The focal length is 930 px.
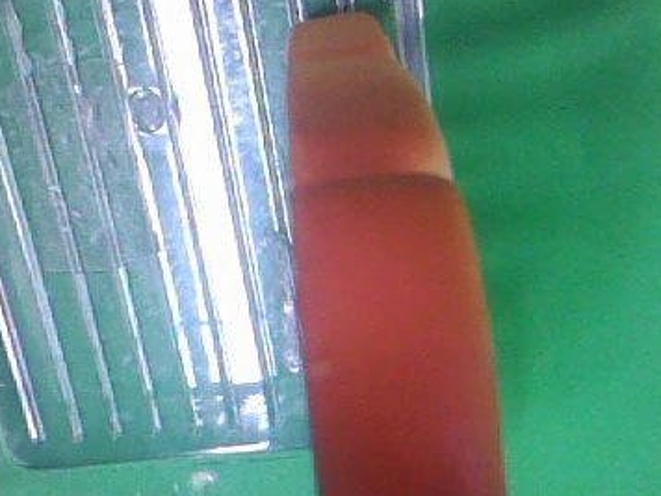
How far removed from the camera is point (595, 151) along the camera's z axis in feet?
0.71

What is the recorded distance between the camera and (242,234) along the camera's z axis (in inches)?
9.03

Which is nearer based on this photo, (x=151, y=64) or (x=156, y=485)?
(x=151, y=64)

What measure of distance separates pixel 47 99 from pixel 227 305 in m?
0.07

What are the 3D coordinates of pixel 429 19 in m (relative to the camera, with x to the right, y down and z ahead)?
(0.022, -0.051, 0.211)

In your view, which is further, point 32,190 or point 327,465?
point 32,190

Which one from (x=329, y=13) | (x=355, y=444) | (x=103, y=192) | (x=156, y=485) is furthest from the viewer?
(x=156, y=485)

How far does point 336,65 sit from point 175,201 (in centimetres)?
9.7

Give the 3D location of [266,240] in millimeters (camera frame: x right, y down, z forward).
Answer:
(-16, -2, 230)

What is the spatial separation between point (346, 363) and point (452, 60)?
136 mm

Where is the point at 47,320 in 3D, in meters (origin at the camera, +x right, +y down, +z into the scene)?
(-0.074, 0.019, 0.243)

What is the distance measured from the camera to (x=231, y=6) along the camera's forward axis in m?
0.21

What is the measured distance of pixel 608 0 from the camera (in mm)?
205

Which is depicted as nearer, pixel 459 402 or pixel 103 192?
pixel 459 402

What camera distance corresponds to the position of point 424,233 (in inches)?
3.80

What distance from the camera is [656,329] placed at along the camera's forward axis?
22.7 centimetres

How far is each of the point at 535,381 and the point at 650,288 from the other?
0.04 m

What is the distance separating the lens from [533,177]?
0.22 metres

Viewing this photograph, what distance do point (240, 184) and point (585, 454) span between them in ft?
0.37

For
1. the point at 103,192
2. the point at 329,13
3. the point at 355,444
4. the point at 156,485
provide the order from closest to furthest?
the point at 355,444
the point at 329,13
the point at 103,192
the point at 156,485

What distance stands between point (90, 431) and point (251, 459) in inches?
1.75

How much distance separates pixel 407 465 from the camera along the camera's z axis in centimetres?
8.9

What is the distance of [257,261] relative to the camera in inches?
9.11
